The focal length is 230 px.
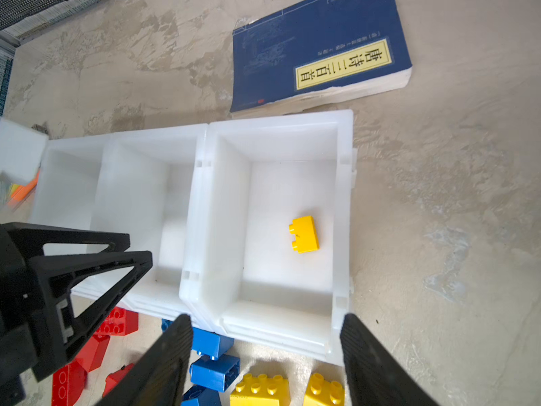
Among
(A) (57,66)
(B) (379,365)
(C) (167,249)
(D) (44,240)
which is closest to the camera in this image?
(B) (379,365)

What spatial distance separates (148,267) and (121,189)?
3.76 inches

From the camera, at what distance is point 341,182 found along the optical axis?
0.159m

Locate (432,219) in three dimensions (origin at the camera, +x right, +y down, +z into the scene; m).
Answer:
(0.143, 0.014, 0.205)

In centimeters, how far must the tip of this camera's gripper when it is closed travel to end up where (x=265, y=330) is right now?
11.4

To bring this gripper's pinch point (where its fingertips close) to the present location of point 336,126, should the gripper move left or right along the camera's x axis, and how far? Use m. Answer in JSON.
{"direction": "right", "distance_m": 0.051}

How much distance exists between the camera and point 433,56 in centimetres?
22.3

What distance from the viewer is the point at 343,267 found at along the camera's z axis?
0.151m

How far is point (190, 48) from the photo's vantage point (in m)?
0.334

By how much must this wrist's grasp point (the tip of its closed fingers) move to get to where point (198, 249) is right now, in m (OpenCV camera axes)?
(-0.057, -0.013, 0.093)

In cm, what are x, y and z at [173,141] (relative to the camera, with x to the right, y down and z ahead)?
(-9.5, -5.7, 22.2)

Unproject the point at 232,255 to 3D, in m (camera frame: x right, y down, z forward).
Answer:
(-0.038, 0.049, 0.230)

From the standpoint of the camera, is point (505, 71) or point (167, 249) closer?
point (505, 71)

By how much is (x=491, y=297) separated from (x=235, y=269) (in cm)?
21.8

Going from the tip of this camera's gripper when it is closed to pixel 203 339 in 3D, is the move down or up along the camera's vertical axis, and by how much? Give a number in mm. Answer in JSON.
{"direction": "down", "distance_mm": 77}

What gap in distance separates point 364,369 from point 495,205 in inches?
7.86

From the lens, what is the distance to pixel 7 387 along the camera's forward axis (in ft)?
0.391

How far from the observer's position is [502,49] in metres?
0.206

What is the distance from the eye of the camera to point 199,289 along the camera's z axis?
18.5 cm

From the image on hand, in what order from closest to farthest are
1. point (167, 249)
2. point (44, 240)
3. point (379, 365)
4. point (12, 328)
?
point (379, 365)
point (12, 328)
point (44, 240)
point (167, 249)

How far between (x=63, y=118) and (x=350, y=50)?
0.505 m

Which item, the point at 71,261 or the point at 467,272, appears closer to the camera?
the point at 71,261

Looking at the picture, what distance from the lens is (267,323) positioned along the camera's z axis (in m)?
0.200

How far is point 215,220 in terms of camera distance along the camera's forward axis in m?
0.199

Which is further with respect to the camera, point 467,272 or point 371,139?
point 371,139

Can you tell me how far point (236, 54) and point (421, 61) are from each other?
0.209 m

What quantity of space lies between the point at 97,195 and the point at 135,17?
0.336m
